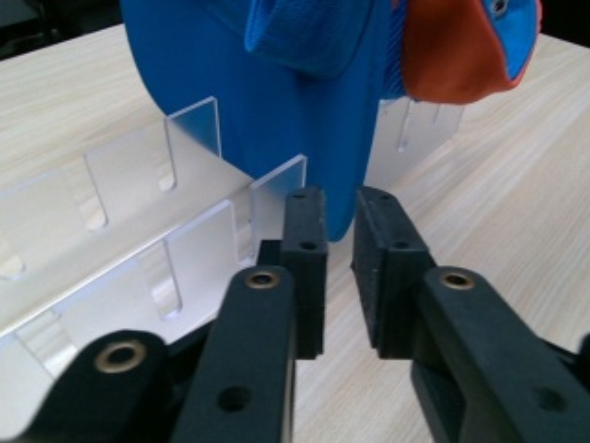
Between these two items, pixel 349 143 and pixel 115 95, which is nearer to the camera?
pixel 349 143

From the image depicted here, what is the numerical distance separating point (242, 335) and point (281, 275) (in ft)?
0.058

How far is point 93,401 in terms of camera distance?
2.06 inches

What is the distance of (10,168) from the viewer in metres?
0.267

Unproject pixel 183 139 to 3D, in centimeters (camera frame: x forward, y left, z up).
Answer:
(20.6, 5.7, 4.2)

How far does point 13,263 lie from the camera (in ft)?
0.699

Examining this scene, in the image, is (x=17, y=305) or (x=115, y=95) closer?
(x=17, y=305)

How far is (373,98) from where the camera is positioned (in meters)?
0.140

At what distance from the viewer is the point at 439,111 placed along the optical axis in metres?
0.243

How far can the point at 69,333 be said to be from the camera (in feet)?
0.432

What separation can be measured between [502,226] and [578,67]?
0.237 meters

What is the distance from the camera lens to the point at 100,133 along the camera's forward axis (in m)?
0.292

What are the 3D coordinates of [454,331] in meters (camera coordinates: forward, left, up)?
(0.061, -0.025, -0.017)

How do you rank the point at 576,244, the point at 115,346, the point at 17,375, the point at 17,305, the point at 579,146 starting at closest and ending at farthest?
the point at 115,346, the point at 17,375, the point at 17,305, the point at 576,244, the point at 579,146

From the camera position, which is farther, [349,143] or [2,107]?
[2,107]

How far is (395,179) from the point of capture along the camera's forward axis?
254mm

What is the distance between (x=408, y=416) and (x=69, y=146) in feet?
0.887

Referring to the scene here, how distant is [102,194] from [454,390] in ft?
0.583

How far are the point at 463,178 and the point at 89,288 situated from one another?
8.77 inches

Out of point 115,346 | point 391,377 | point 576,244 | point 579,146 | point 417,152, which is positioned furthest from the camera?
point 579,146

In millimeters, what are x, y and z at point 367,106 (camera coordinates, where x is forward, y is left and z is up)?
(142, -26, 41)

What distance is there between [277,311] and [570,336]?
0.586 feet

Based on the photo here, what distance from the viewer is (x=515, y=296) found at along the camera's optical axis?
7.73 inches
